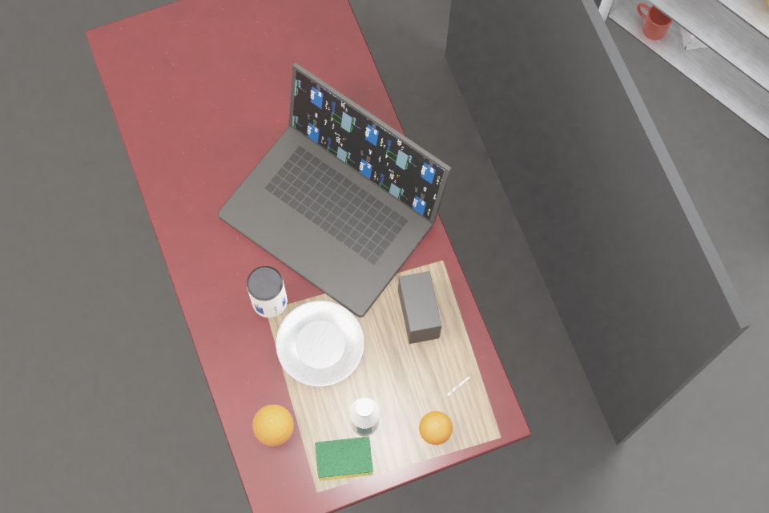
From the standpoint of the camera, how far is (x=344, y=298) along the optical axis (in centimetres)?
241.1

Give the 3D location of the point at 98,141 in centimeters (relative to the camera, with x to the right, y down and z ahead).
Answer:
(-73.6, -29.6, 328.6)

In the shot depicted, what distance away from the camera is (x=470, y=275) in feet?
10.445

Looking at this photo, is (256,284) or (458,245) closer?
(256,284)

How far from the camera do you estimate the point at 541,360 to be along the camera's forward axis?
10.228 feet

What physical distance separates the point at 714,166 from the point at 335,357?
1.366m

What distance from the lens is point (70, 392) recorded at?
3081 millimetres

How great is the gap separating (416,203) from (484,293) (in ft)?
2.567

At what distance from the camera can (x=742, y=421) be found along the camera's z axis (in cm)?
307.5

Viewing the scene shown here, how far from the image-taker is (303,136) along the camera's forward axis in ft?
8.248

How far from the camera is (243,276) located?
243.6 cm

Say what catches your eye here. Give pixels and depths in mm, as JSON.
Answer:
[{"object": "block", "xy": [419, 307], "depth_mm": 2325}, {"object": "can", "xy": [267, 291], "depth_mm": 2300}]

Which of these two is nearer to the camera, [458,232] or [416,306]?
[416,306]

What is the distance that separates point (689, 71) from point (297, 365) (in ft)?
5.044

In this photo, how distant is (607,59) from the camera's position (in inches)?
86.09

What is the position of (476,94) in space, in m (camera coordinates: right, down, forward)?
(0.229, -0.402, 3.185)

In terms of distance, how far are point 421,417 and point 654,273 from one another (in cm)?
50.2

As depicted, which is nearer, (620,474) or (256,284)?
(256,284)
